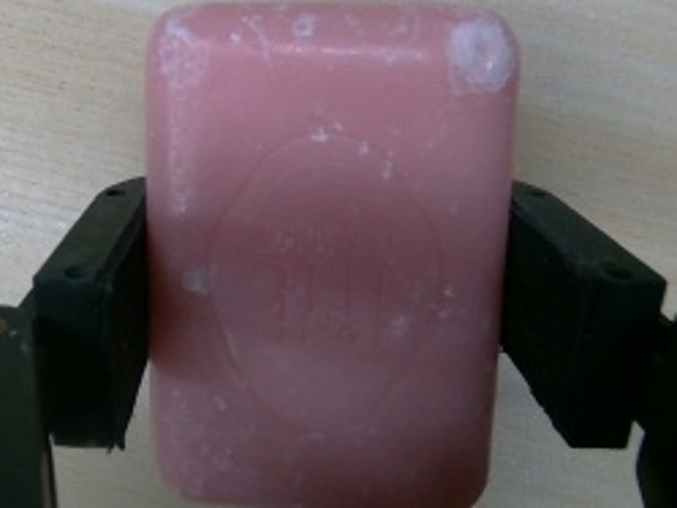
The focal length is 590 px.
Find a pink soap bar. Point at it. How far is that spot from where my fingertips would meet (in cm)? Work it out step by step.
Where the fingertips would meet: at (314, 227), depth ≈ 11.2 cm
Pink soap bar: at (330, 107), depth ≈ 7.2 cm
Ahead = object depth - fingertip depth = 7.2 - 11.2 = -4.0 cm
Right of the fingertips ≈ -0.1 cm
Down from the fingertips ≈ -1.7 cm
Distance = √(ahead² + right² + down²) = √((-4.0)² + (-0.1)² + (-1.7)²) = 4.3 cm
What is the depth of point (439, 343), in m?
0.07
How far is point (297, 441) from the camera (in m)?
0.08
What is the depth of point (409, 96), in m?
0.07
